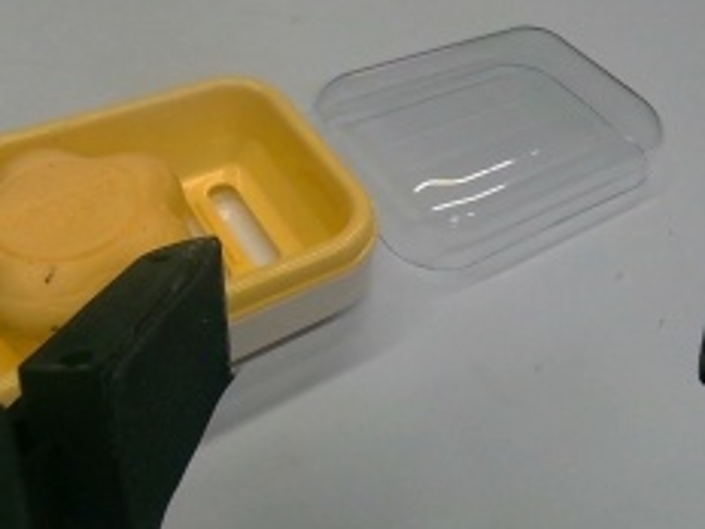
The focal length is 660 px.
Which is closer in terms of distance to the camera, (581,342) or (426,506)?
(426,506)

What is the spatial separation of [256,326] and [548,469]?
0.092 m

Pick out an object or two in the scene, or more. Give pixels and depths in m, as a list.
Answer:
- flower-shaped orange soap bar [53,232]: 0.171 m

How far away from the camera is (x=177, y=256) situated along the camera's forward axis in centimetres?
9.0

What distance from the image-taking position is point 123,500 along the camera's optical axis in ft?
0.224

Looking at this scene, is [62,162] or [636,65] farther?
[636,65]

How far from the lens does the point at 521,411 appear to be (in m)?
0.197

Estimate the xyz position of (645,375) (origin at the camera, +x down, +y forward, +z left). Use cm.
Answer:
(3.6, 20.7, -9.5)

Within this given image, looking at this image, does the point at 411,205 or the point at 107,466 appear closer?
the point at 107,466

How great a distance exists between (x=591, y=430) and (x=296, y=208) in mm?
118

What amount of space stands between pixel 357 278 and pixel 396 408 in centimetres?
4.0

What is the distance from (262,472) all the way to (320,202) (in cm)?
8.4

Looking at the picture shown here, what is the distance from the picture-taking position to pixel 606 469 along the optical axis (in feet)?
0.611

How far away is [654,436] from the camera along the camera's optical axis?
19.4cm

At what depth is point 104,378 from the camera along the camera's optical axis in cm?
6.6

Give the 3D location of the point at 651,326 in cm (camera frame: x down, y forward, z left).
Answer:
(2.1, 22.0, -10.3)

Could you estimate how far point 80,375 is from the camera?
0.214ft

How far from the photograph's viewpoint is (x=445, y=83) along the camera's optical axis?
0.301 meters
